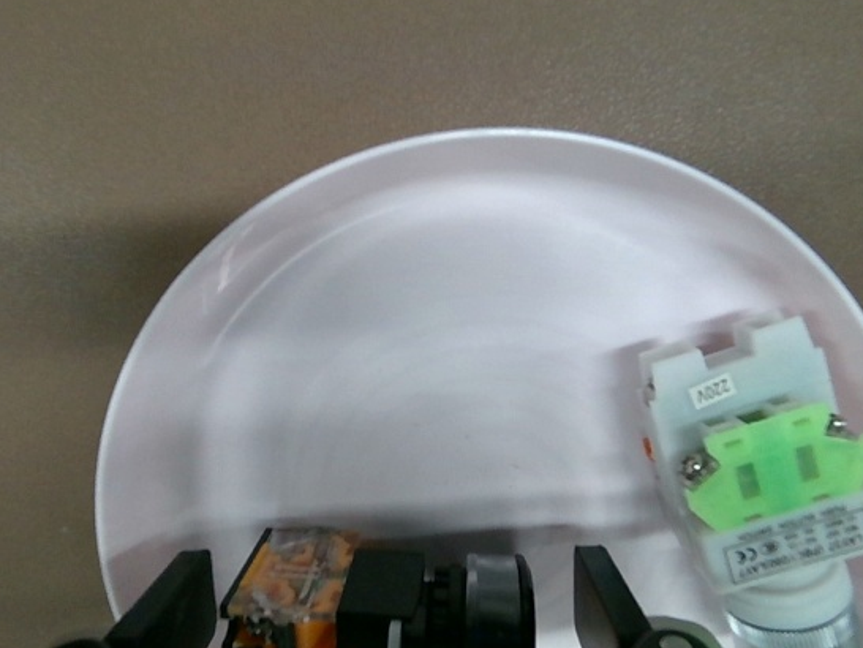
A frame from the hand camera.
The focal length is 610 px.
- If fog creeps into the image from the bottom edge, which of the green switch at (770, 500) or the orange switch at (375, 612) is swallowed first?
= the orange switch
- Suppose the left side of the image were blacked out. Would the green switch at (770, 500) be hidden?
= no
- Scanning the picture right to left like Arabic text, which would you reach first, the orange switch at (375, 612) or the green switch at (770, 500)?
= the green switch
